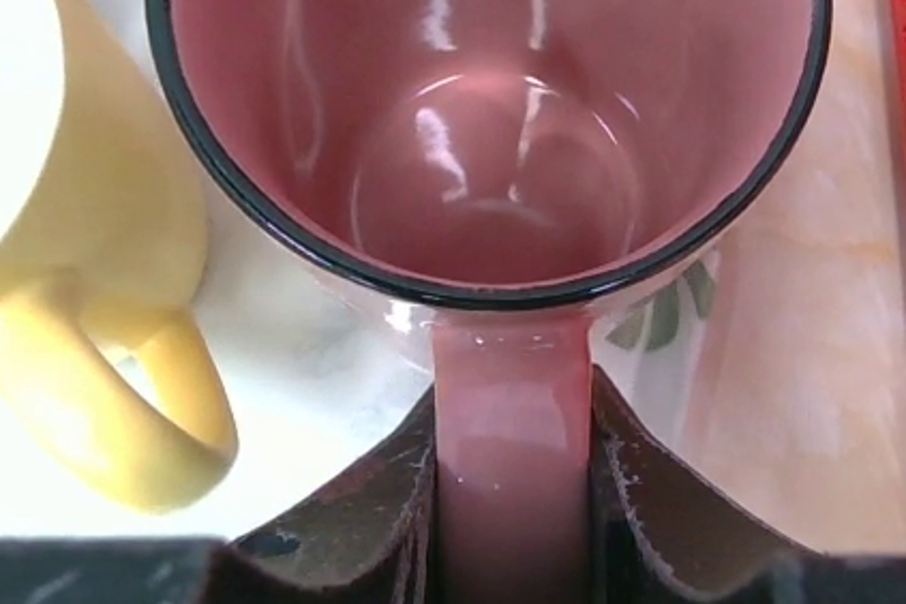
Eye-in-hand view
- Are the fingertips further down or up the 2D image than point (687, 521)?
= up
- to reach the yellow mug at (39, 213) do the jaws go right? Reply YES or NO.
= NO
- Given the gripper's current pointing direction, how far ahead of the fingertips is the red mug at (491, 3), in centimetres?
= 5.7
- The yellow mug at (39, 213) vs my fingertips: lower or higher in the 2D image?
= higher
